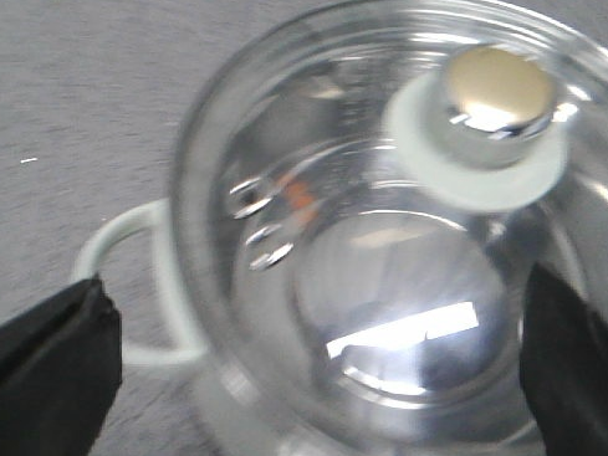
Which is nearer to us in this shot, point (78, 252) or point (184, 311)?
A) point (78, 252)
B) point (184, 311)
B
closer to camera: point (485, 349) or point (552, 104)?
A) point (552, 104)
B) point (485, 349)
A
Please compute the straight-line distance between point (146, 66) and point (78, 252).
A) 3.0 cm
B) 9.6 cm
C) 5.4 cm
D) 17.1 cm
D
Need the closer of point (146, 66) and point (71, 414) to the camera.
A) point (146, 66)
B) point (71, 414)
B
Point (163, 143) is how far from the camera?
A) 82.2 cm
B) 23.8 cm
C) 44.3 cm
C
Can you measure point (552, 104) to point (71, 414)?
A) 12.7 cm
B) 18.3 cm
B
